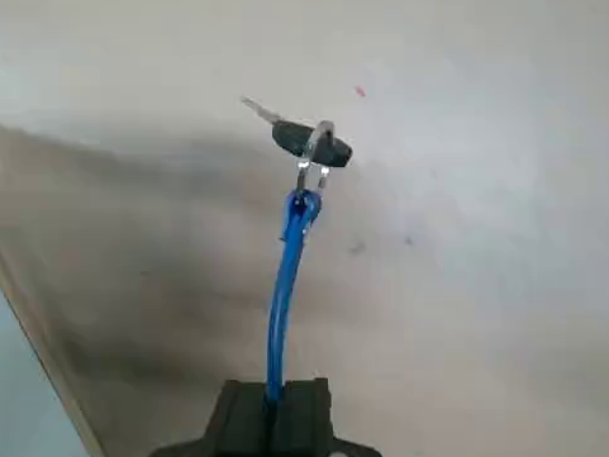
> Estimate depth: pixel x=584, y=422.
Close to 0.334 m.
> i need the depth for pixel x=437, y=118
Estimated at 0.316 m.
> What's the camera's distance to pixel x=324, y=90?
0.319 m or so.
